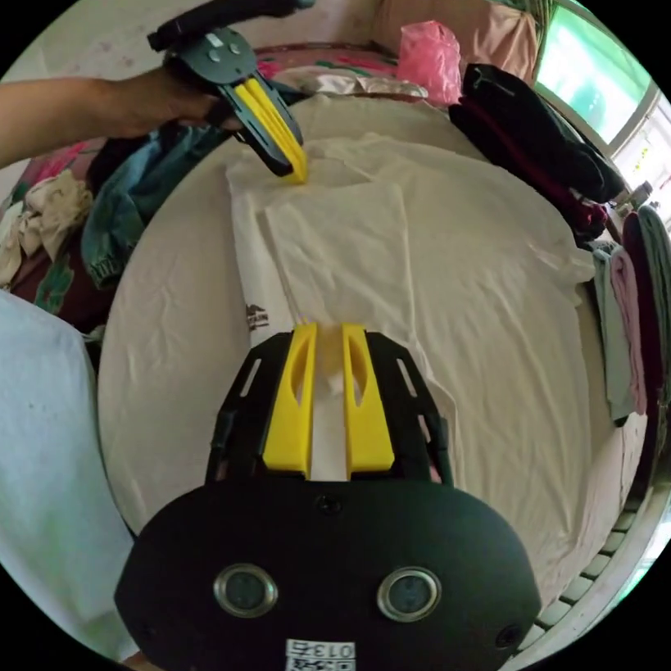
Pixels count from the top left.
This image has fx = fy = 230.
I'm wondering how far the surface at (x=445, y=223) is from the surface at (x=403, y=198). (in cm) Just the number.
7.2
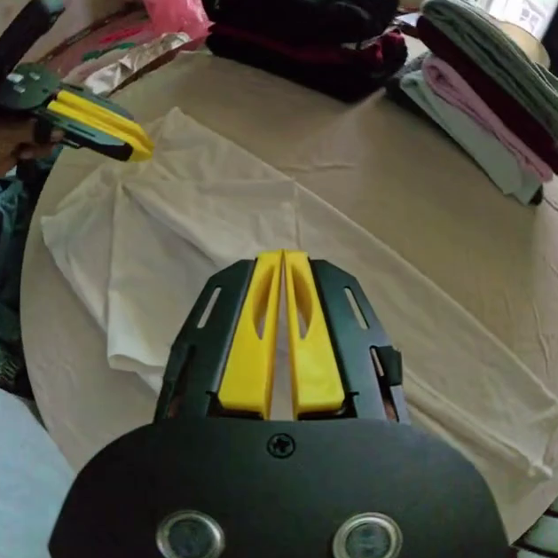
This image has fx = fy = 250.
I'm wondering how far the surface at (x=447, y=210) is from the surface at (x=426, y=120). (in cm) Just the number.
24.5
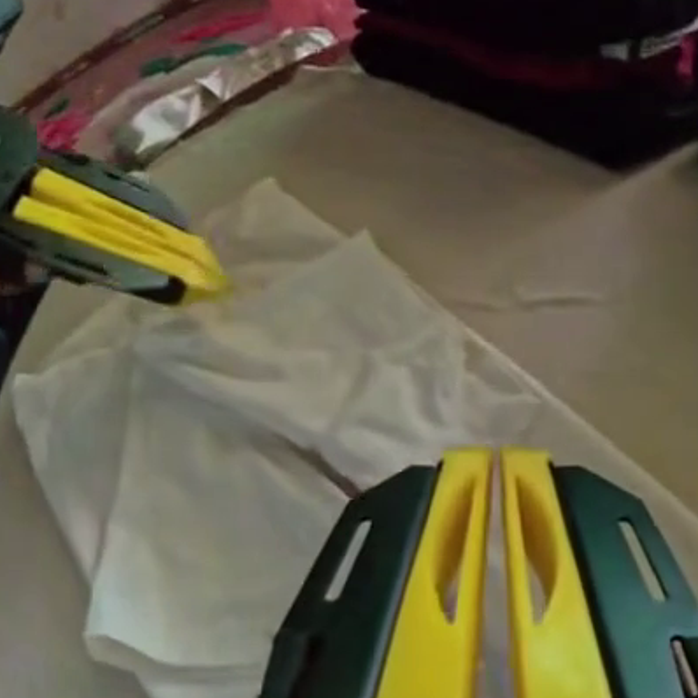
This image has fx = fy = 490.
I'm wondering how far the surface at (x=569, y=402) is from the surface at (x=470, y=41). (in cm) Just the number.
43.8
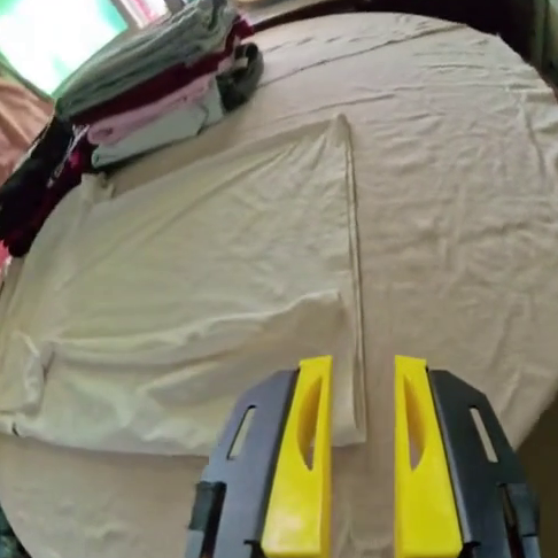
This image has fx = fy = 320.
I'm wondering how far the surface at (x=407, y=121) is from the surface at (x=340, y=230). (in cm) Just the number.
24.0
